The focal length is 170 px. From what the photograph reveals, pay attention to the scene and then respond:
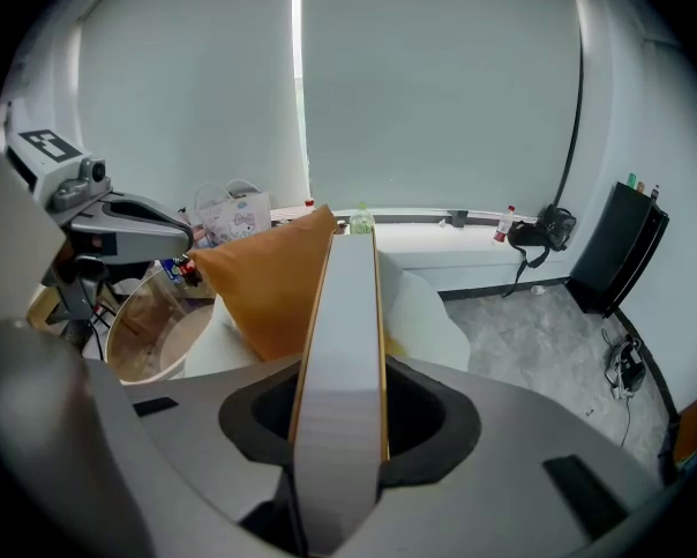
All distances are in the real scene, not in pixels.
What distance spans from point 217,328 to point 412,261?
767 mm

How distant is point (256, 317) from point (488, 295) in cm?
131.9

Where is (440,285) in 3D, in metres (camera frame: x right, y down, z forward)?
(0.511, 0.042, 0.906)

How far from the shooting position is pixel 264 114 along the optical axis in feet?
1.778

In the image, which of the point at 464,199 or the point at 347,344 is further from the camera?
the point at 464,199

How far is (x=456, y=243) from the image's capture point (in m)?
0.792

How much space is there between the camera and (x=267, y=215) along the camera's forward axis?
83.4 centimetres

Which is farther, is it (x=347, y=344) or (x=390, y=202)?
(x=390, y=202)

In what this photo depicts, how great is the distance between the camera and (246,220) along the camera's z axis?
29.67 inches

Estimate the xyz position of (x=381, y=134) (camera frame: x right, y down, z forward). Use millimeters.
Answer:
(135, -600, 589)

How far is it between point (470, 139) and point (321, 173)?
0.727 m

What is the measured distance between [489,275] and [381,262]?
2.425 feet

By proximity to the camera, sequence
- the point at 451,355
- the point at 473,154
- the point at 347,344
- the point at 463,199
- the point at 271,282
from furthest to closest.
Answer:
the point at 463,199 > the point at 473,154 > the point at 451,355 > the point at 271,282 > the point at 347,344

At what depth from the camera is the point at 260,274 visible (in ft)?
1.078

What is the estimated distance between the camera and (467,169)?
0.670m

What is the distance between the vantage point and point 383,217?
3.069 ft

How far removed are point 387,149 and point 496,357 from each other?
3.774ft

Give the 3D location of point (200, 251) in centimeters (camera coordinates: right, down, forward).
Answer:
(-30.1, -5.2, 29.1)

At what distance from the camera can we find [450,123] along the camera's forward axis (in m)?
0.532

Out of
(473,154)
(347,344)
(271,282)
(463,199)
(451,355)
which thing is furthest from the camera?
(463,199)

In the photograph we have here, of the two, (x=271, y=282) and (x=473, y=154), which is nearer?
(x=271, y=282)

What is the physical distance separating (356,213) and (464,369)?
2.349 feet

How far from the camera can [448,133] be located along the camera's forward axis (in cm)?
56.6
